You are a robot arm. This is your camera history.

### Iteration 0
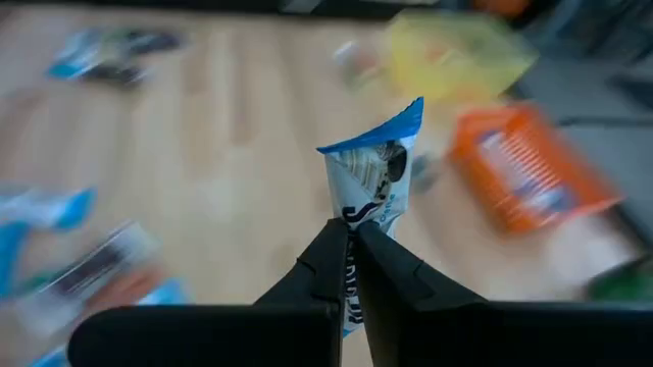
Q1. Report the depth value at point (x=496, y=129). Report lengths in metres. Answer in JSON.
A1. {"result_m": 0.421}

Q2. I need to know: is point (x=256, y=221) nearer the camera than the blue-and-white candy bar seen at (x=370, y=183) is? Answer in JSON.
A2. {"result": false}

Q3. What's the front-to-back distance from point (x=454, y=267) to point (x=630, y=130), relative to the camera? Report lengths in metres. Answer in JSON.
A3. {"result_m": 1.776}

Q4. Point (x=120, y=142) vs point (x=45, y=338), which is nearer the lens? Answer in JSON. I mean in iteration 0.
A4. {"result": "point (x=45, y=338)"}

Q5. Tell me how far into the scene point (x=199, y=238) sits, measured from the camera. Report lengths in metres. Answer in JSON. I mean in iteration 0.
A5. {"result_m": 0.289}


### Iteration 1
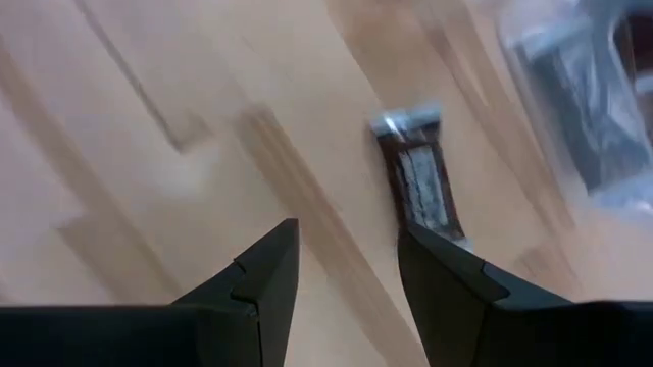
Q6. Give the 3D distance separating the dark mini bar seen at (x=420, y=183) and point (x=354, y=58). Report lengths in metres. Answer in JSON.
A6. {"result_m": 0.065}

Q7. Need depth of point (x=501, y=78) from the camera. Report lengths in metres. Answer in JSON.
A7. {"result_m": 0.161}


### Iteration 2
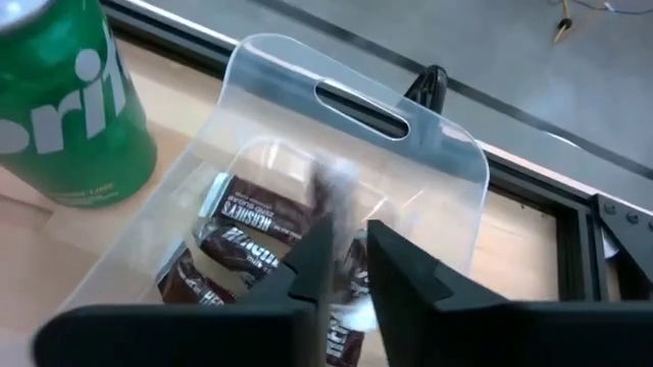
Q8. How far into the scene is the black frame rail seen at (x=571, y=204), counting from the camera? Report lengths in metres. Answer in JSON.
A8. {"result_m": 0.251}


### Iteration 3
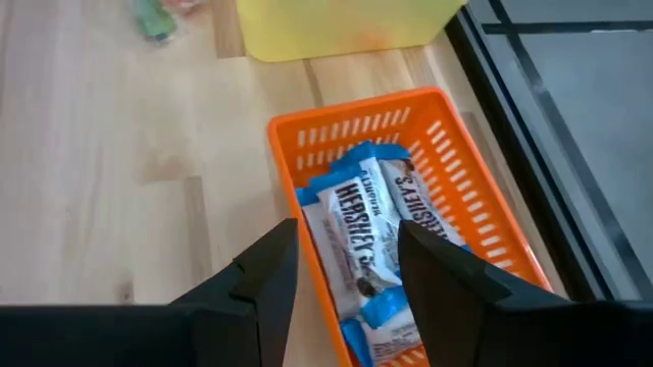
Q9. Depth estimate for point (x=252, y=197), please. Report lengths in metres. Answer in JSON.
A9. {"result_m": 0.218}


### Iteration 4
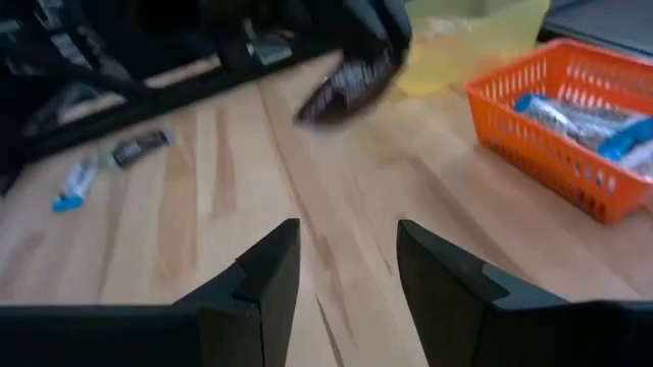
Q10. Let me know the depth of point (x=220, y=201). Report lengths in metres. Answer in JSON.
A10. {"result_m": 0.335}

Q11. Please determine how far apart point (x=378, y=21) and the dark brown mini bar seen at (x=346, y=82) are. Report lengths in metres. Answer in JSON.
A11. {"result_m": 0.024}

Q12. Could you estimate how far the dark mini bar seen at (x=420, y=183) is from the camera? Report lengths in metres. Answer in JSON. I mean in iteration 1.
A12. {"result_m": 0.151}

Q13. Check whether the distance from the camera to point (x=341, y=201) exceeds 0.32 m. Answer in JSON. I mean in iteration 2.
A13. {"result": false}

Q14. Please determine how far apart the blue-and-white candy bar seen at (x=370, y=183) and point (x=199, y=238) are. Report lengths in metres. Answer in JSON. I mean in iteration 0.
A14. {"result_m": 0.229}

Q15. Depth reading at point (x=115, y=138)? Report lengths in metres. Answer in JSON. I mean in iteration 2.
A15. {"result_m": 0.147}

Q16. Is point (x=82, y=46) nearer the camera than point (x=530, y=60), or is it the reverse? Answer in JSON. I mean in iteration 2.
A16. {"result": "point (x=82, y=46)"}

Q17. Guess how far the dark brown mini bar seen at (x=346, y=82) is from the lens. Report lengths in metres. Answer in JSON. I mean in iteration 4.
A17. {"result_m": 0.131}

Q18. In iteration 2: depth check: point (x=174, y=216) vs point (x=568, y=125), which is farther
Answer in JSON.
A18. {"result": "point (x=568, y=125)"}

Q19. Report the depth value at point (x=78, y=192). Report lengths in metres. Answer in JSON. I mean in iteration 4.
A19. {"result_m": 0.402}

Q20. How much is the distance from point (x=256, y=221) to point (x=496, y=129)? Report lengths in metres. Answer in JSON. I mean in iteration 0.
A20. {"result_m": 0.319}

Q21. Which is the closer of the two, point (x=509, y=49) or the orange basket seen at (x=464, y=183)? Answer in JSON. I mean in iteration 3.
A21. {"result": "orange basket seen at (x=464, y=183)"}

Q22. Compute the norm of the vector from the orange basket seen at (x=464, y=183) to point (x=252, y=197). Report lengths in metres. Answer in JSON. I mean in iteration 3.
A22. {"result_m": 0.133}

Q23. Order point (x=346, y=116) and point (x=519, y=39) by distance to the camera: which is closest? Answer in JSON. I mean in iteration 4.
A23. {"result": "point (x=346, y=116)"}

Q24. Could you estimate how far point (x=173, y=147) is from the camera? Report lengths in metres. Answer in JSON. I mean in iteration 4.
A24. {"result_m": 0.440}

